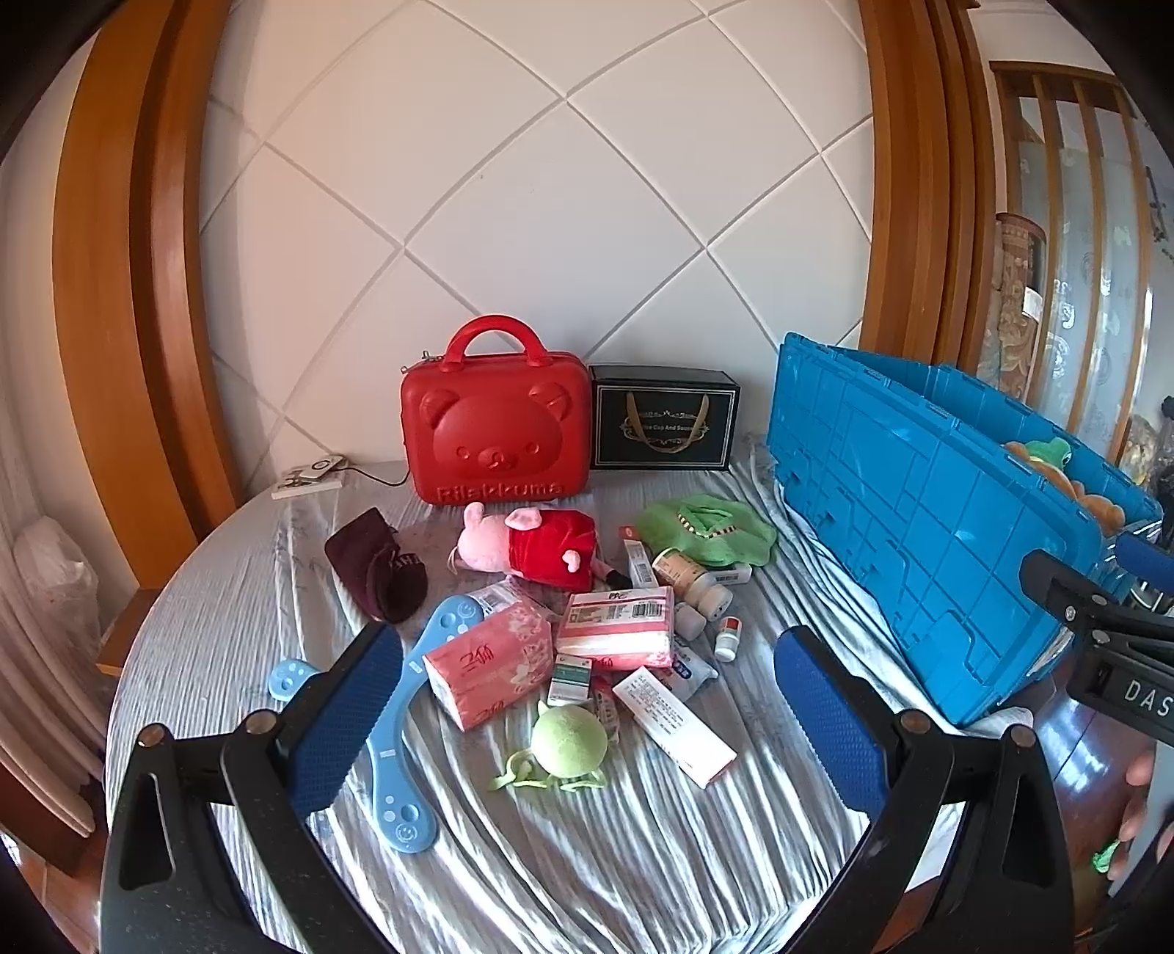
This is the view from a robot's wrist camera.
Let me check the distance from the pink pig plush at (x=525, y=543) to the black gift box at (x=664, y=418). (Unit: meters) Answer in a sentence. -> It's about 0.398 meters.
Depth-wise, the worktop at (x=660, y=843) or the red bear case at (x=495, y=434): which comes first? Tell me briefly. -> Should be the worktop.
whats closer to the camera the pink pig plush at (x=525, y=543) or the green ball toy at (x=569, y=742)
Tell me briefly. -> The green ball toy.
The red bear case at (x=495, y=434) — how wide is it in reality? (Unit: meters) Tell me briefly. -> About 0.292 meters, judging by the image.
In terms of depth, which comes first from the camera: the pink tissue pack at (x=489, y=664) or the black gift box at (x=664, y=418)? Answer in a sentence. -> I'd say the pink tissue pack.
